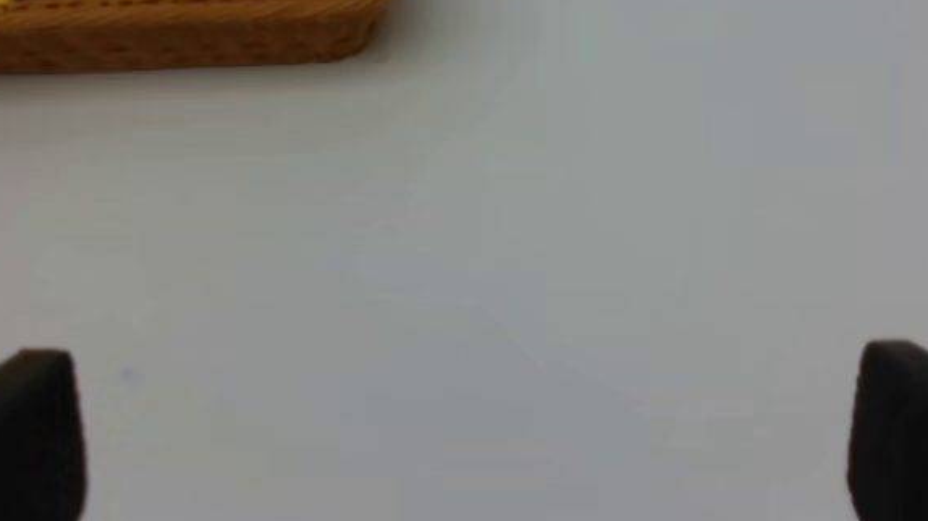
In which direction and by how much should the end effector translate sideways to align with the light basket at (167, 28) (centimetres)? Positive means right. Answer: -14.4
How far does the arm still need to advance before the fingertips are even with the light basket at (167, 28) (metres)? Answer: 0.390
